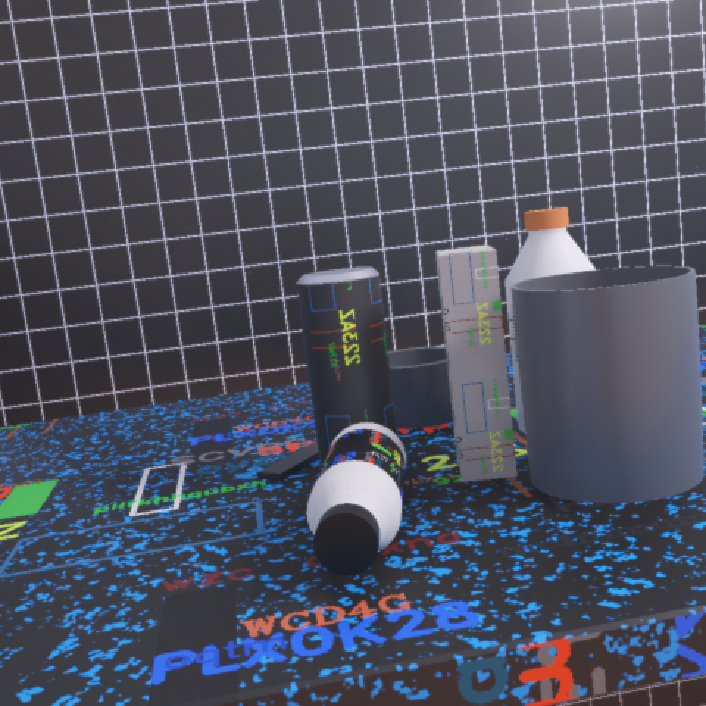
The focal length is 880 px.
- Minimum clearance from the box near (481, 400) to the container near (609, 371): 0.7cm
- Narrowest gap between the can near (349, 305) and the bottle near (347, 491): 2.6cm
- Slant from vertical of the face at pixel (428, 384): 0°
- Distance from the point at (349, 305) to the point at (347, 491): 15.3cm
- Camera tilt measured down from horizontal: 9°
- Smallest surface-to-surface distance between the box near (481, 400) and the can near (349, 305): 3.7cm
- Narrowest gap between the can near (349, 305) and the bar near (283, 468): 2.2cm
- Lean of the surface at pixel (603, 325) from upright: 0°
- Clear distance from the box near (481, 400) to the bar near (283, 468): 10.2cm
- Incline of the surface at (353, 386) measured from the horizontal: 90°
